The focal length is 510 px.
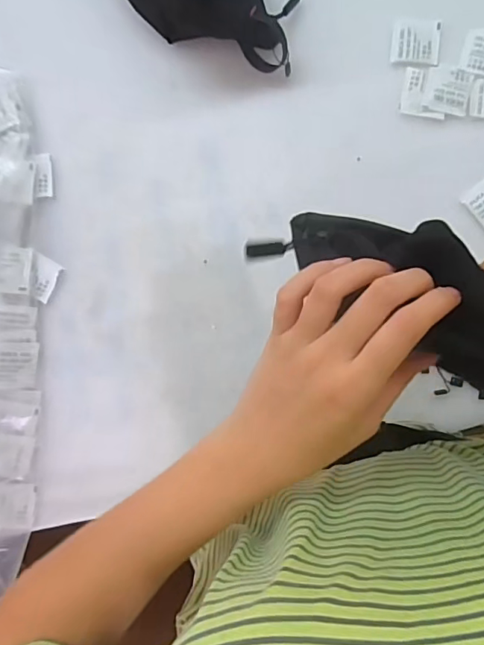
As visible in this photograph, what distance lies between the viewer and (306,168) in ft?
1.474

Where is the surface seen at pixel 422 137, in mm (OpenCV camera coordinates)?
(157, -159, 423)

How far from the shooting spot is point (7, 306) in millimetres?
483

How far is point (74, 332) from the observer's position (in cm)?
49.5

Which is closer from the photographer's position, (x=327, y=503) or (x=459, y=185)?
(x=327, y=503)

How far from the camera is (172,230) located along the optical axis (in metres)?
0.473

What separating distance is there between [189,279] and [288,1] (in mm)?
256

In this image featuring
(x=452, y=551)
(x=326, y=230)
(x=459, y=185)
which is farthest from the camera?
(x=459, y=185)

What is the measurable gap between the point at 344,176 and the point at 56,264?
0.273 meters

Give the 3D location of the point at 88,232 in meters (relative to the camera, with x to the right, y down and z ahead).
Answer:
(-0.135, -0.082, 0.491)

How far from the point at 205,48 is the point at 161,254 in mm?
190

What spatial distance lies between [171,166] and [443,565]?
393 mm

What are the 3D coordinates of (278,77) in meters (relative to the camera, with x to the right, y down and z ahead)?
(0.036, -0.218, 0.455)

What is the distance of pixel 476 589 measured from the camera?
0.205 meters

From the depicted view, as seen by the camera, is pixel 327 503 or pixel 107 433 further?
pixel 107 433

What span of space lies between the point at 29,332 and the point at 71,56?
10.08 inches

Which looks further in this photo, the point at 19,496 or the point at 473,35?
the point at 19,496

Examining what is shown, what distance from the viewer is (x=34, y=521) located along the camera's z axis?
0.498 metres

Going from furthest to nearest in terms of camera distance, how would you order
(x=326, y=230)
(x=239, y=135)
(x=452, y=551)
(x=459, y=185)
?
(x=239, y=135)
(x=459, y=185)
(x=326, y=230)
(x=452, y=551)

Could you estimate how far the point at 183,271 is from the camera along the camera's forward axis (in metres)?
0.469

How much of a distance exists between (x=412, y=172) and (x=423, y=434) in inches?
8.73

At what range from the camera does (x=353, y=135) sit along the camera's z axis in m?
0.439

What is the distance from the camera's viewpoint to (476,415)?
1.349 ft
